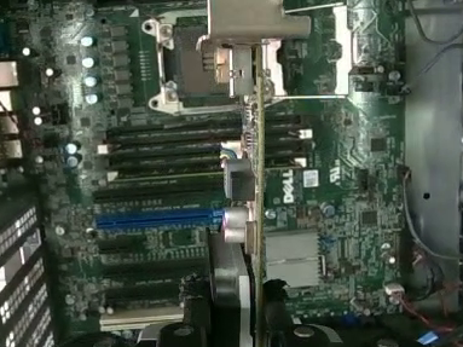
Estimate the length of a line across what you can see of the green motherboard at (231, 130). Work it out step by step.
Physical span ~ 29.4 cm
Edges: (12, 136), (403, 126)
Span in pixels = sqrt((403 - 12)**2 + (136 - 126)**2) = 391 px
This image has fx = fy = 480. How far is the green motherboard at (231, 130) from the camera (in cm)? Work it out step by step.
Distance from the camera = focal length * physical span / span in pixels = 480 * 29.4 / 391 = 36.1 cm
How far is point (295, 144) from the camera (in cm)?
35.6
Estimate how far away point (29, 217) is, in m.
0.344
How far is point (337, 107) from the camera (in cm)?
36.3
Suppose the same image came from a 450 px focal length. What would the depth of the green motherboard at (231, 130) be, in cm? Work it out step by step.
Distance from the camera = focal length * physical span / span in pixels = 450 * 29.4 / 391 = 33.8 cm
